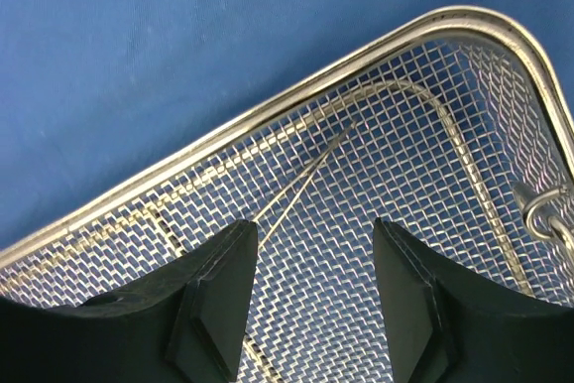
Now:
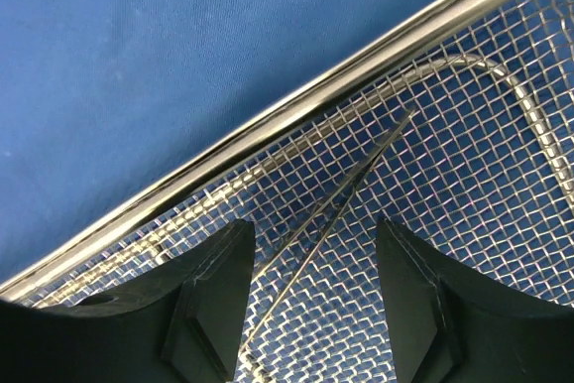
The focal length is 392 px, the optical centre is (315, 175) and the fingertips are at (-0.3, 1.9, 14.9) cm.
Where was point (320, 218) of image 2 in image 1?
[284, 200]
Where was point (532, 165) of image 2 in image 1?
[450, 169]
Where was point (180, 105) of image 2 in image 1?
[179, 104]
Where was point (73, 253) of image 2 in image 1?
[87, 214]
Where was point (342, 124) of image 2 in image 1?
[302, 127]
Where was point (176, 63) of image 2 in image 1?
[177, 72]
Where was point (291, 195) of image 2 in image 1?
[262, 180]
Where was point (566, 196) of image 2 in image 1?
[477, 196]
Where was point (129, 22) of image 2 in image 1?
[142, 38]
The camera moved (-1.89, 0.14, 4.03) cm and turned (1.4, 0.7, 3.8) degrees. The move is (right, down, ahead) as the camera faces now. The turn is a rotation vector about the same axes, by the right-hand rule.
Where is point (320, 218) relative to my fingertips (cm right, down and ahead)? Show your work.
In image 1: (284, 200)
Lens distortion: small
With the camera's turn undone = (284, 200) rotated by (-1.4, -0.7, -3.8) degrees = (281, 212)
Shift in x = 281 - 320 = -39 px
Pixels from centre = 281 - 315 = -34 px
Depth = (focal length * move right - pixels from centre * move ahead) / shift = (392 * (-1.89) - (-34) * 4.03) / (-39) = (-740.88 - (-137.02)) / (-39) = -603.86 / (-39) = 15.5 cm
Right of the camera = (x - centre x) * depth / focal length = (320 - 315) * 15.5 / 392 = 0.2 cm
Down from the camera = (y - centre y) * depth / focal length = (218 - 175) * 15.5 / 392 = 1.7 cm
Offset = (right, down, depth) - fingertips = (0.2, 1.7, 15.5) - (-0.3, 1.9, 14.9) = (0.5, -0.2, 0.6) cm
Between the fingers? yes
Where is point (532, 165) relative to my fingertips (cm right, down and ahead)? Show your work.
In image 1: (450, 169)
Lens distortion: small
With the camera's turn undone = (450, 169) rotated by (-1.4, -0.7, -3.8) degrees = (444, 170)
Shift in x = 444 - 532 = -88 px
Pixels from centre = 444 - 315 = 129 px
Depth = (focal length * move right - pixels from centre * move ahead) / shift = (392 * (-1.89) - 129 * 4.03) / (-88) = (-740.88 - 519.87) / (-88) = -1260.75 / (-88) = 14.3 cm
Right of the camera = (x - centre x) * depth / focal length = (532 - 315) * 14.3 / 392 = 7.9 cm
Down from the camera = (y - centre y) * depth / focal length = (165 - 175) * 14.3 / 392 = -0.4 cm
Offset = (right, down, depth) - fingertips = (7.9, -0.4, 14.3) - (-0.3, 1.9, 14.9) = (8.2, -2.3, -0.6) cm
Between the fingers? no
